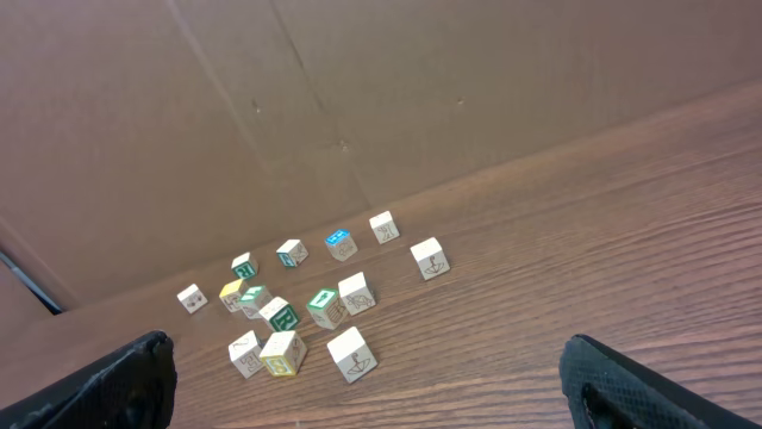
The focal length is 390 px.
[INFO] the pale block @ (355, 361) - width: 2.9 cm
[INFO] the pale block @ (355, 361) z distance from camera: 33.3 cm
